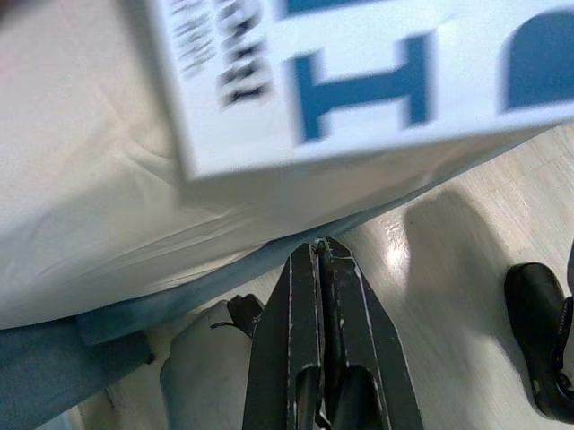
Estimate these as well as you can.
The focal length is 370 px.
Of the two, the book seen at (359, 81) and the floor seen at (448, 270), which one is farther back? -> the floor
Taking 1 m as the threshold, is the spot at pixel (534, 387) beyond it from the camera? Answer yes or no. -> no
